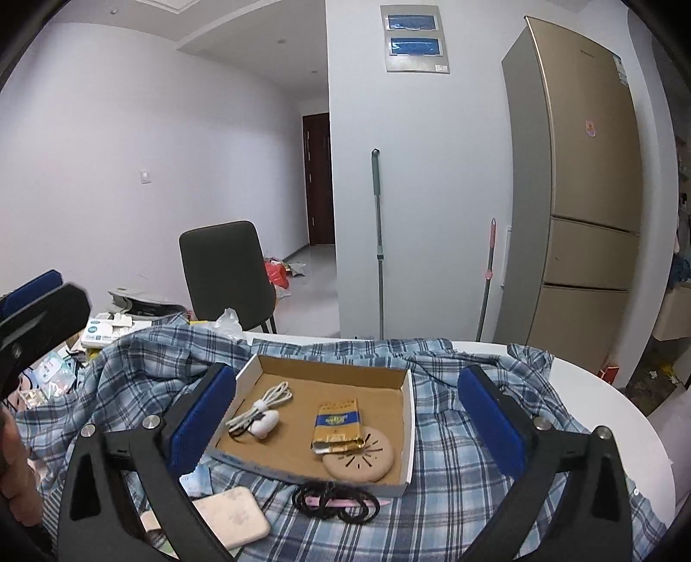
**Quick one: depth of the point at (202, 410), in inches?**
3.0 in

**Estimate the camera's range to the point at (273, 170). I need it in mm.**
3036 mm

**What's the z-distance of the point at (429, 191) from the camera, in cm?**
121.5 cm

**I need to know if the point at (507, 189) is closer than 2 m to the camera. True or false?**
True

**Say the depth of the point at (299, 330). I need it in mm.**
2001 mm

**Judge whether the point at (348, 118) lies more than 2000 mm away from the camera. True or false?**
False

